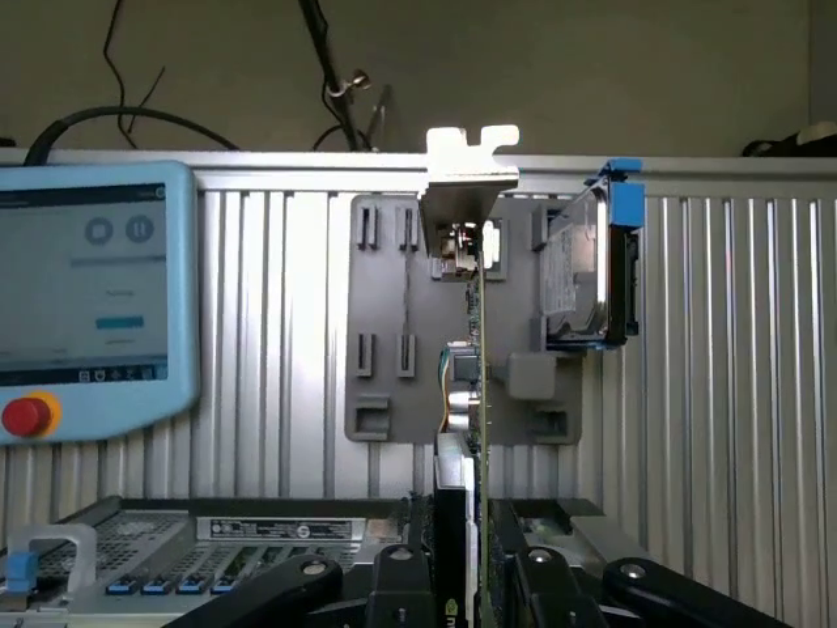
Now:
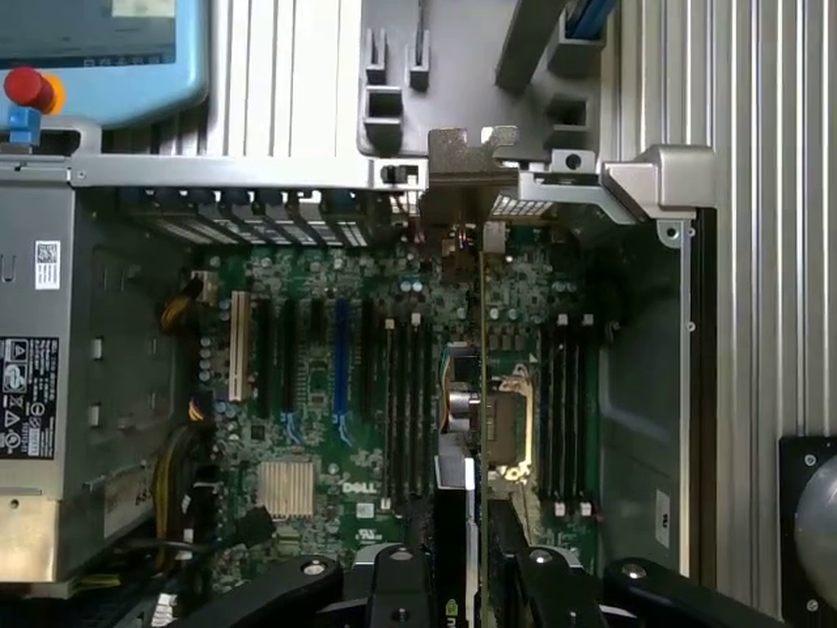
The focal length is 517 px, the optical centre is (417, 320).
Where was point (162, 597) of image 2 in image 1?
out of view
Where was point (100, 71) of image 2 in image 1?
[95, 387]
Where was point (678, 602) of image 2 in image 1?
on the gripper
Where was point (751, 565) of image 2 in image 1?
out of view
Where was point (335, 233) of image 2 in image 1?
hidden
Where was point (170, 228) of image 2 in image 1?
hidden
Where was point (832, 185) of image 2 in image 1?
[805, 463]
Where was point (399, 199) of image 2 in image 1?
hidden
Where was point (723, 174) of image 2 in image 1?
[701, 453]
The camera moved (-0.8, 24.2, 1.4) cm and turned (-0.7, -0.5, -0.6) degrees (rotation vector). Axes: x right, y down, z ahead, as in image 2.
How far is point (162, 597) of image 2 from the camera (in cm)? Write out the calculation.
Same point in image 1: out of view, so can't triangulate
Depth by eye ≈ 35.2 cm
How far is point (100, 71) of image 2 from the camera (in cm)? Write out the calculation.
Same point in image 1: (95, 387)
Lens distortion: small
Without the rotation = (95, 387) rotated by (0.7, 0.5, 0.6) degrees = (101, 377)
Disparity in y = 377 - 71 = 306 px
Pixels from centre = 377 - 320 = 57 px
Depth = (focal length × move down - pixels from centre × move ahead) / disparity = (517 × 24.2 - 57 × 1.4) / 306 = (12511.4 - 79.8) / 306 = 12431.6 / 306 = 40.6 cm
